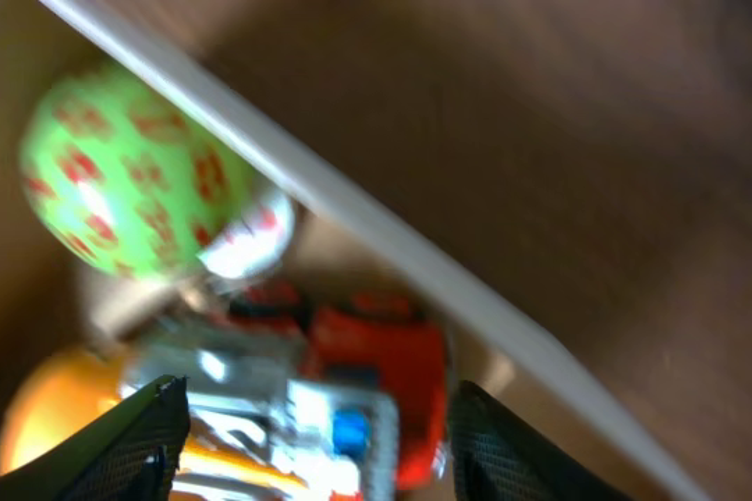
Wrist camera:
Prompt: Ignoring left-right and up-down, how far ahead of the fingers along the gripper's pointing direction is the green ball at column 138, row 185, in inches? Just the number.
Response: 1.8

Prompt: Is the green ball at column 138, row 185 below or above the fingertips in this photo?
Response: above

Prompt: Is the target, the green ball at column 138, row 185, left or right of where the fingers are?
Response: left

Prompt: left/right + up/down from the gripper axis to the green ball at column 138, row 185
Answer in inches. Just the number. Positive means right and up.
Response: -1.9, 1.4

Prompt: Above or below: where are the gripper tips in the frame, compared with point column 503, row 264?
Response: below

